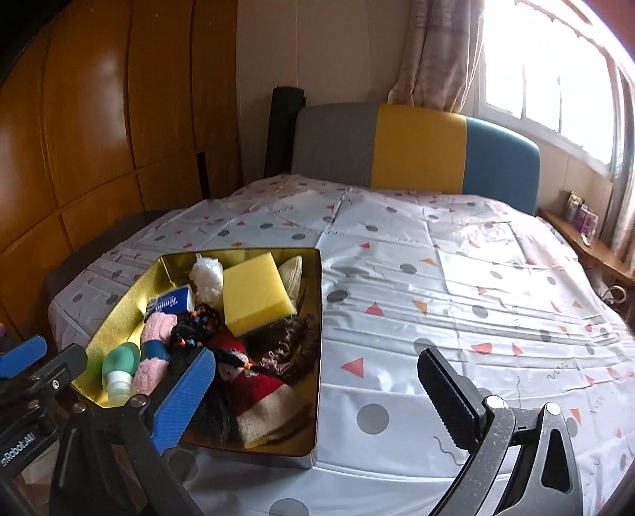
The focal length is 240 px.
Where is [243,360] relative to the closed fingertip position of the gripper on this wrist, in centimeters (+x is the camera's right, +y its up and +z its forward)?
(-6.6, -3.9, 7.4)

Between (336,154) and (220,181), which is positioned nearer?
(336,154)

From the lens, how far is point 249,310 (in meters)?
0.232

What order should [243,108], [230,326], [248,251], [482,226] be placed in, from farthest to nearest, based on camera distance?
[243,108]
[482,226]
[248,251]
[230,326]

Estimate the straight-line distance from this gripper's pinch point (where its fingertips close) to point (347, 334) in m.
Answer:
0.157

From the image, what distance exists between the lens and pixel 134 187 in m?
0.760

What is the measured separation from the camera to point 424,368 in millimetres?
95

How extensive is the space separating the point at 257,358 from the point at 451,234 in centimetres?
52.6

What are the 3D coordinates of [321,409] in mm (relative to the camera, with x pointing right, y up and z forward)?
(5, -122, 201)

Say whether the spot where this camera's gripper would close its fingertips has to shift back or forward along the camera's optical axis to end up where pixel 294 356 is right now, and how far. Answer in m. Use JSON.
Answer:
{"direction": "forward", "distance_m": 0.109}

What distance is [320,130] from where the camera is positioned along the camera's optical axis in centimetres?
92.6

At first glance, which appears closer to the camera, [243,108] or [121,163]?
[121,163]

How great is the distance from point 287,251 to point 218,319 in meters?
0.137

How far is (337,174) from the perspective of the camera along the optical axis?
963 mm

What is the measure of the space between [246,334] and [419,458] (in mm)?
208

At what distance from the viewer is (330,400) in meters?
0.209

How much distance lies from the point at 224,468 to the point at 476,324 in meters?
0.352

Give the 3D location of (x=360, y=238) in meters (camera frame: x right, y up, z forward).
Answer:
(0.091, 0.077, 0.486)

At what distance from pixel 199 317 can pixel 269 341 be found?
0.088 m

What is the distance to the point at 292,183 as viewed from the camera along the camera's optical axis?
806mm

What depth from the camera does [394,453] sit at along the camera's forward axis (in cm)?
16.2

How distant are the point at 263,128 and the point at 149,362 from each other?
1434mm

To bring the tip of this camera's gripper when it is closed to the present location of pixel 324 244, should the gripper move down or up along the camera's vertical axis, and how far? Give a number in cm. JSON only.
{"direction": "up", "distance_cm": 9.8}

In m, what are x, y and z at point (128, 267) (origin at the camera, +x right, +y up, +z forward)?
(-0.410, 0.021, 0.418)

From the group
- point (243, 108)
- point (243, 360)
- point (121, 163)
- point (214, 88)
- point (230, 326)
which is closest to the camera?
point (243, 360)

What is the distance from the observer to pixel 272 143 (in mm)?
1074

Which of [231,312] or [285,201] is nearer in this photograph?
[231,312]
